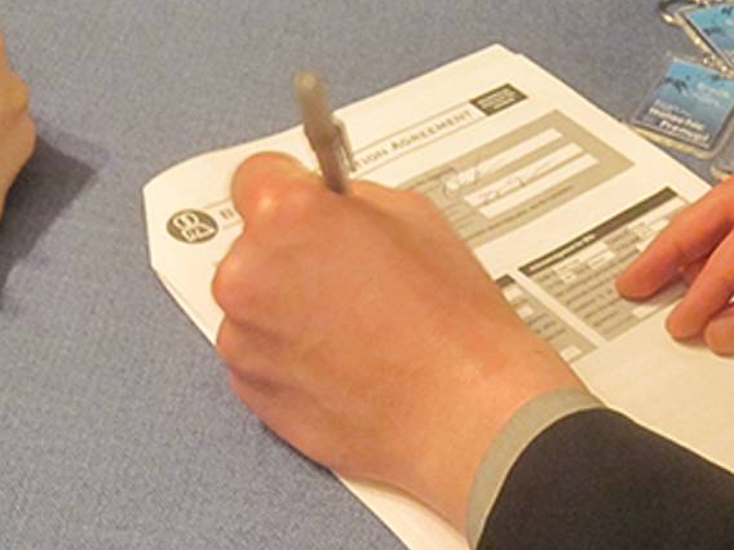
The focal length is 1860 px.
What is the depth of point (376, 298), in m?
0.703
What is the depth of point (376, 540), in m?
0.691
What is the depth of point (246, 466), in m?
0.712
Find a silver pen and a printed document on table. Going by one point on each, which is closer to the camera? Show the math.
Silver pen: at (323, 131), depth ≈ 70.2 cm
Printed document on table: at (558, 283), depth ≈ 77.4 cm
Depths: 70.2 < 77.4
Closer to the camera: silver pen
